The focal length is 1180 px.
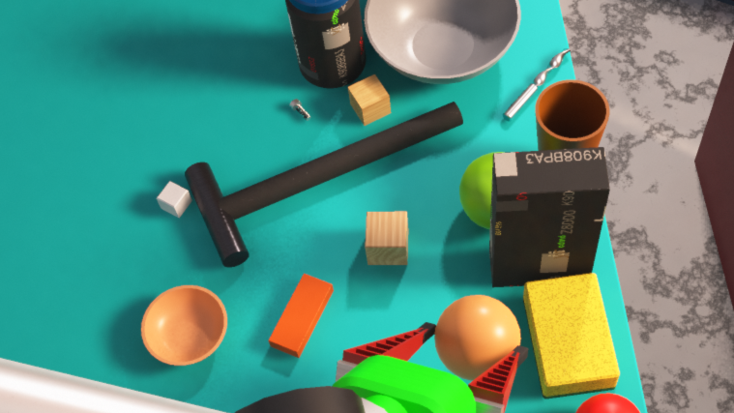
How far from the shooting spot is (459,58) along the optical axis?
4.026 ft

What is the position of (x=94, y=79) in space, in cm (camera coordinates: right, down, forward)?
(-29.1, -13.5, 125.4)

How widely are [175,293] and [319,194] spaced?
0.571ft

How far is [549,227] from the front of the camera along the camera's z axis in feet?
3.278

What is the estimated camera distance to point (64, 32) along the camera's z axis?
1.288 meters

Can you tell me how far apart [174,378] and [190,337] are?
42 millimetres

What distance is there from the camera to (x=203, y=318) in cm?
110.3

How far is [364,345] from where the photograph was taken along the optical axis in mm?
881

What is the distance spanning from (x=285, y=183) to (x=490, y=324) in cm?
30.5

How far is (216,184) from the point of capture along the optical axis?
3.791 feet

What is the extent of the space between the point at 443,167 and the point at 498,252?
15.8 cm

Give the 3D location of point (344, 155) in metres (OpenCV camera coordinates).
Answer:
(-0.022, -0.050, 1.155)

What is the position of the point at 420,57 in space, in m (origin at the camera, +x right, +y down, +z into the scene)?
(0.056, -0.156, 1.231)

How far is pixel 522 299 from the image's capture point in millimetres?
1094

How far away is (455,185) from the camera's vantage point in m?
1.158

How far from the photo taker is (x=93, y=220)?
3.836 feet
